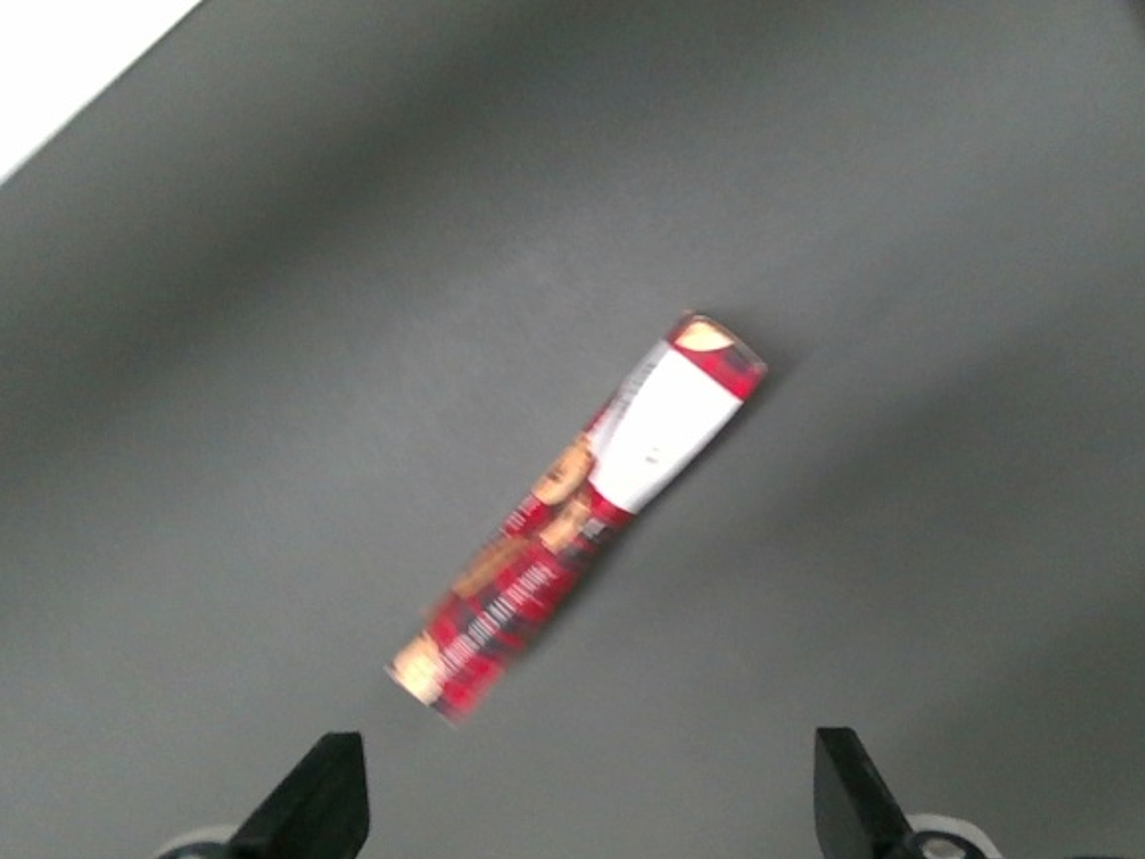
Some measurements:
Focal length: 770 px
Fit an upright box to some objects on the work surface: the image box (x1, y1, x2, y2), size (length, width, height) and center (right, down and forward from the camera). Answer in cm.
- red snack packet: [387, 313, 766, 722], [25.2, 5.2, 5.8], [0.0, 4.8, 41.4] cm

